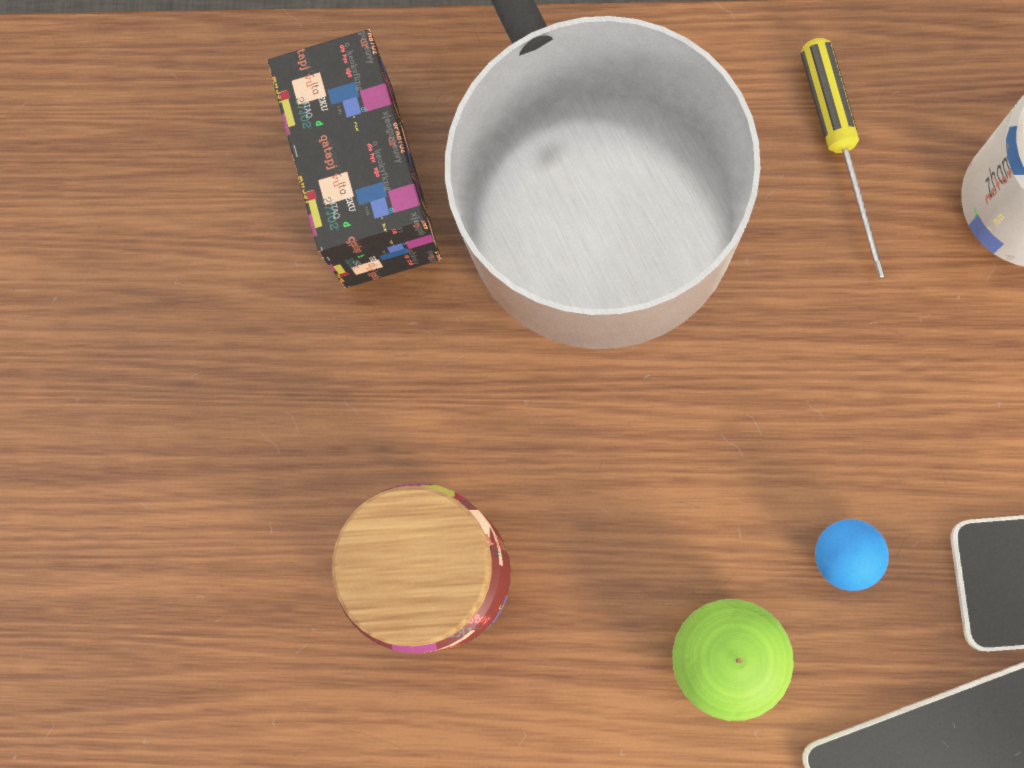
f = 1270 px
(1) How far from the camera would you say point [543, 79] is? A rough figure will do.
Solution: 0.75 m
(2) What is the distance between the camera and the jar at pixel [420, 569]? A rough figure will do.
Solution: 0.64 m
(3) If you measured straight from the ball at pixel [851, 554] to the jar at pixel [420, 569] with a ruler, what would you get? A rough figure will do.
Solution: 0.24 m
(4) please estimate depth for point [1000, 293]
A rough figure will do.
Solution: 0.75 m
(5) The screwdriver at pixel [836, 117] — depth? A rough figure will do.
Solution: 0.76 m
